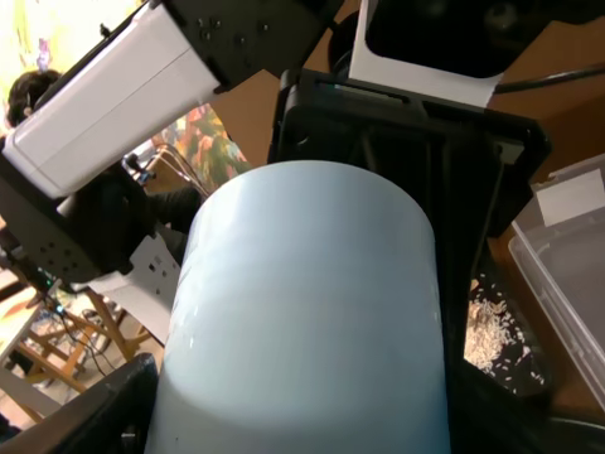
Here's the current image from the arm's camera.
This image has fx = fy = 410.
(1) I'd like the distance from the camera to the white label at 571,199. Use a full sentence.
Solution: The white label at 571,199 sits 22.3 inches from the camera.
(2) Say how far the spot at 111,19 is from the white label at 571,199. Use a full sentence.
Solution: As the crow flies, the spot at 111,19 to the white label at 571,199 is 95.9 inches.
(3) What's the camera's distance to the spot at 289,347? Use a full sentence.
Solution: Looking through the camera, the spot at 289,347 is about 3.0 inches away.
